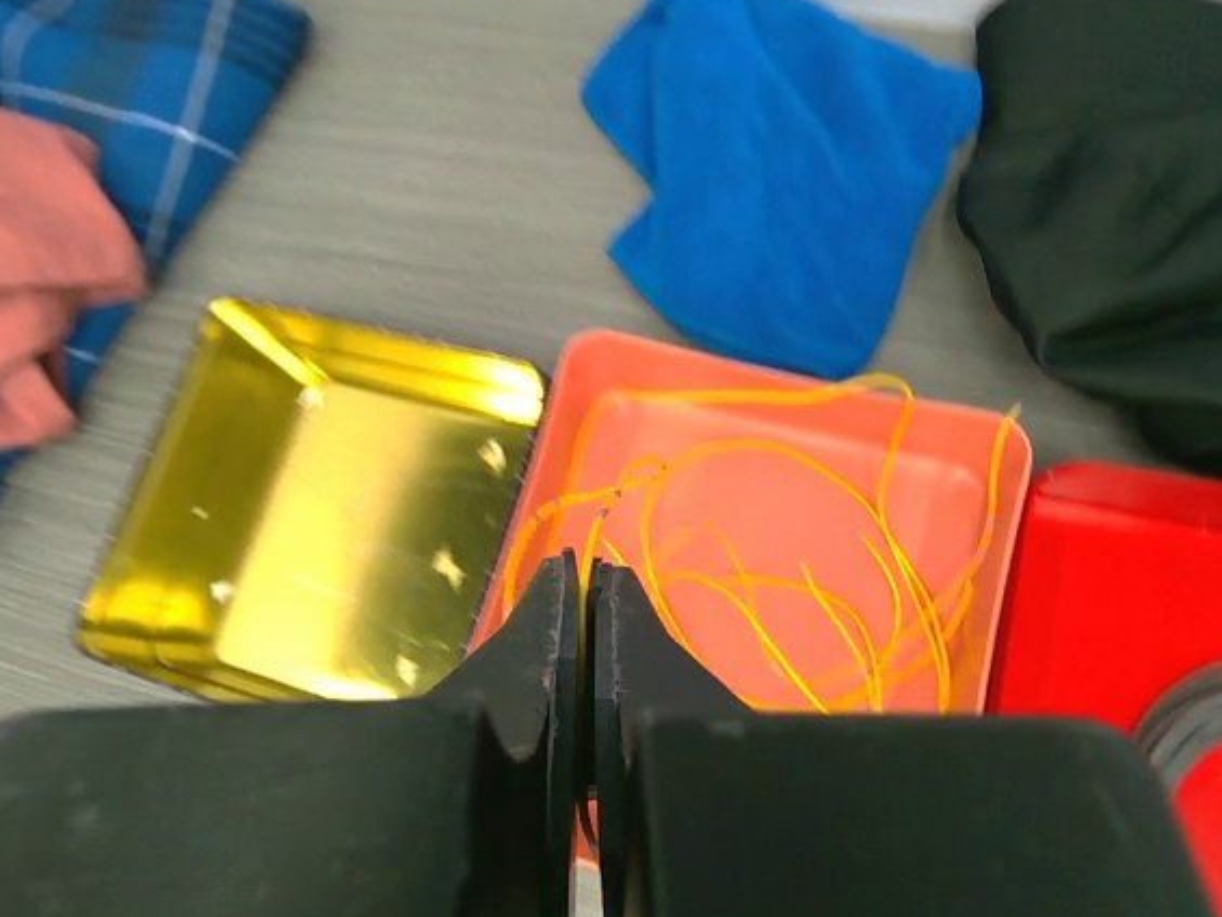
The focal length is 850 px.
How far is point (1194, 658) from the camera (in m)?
0.334
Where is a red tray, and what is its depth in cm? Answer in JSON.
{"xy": [1156, 574], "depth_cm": 34.4}
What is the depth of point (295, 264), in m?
0.448
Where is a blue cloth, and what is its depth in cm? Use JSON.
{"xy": [790, 139], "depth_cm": 37.2}
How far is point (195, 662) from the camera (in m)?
0.390
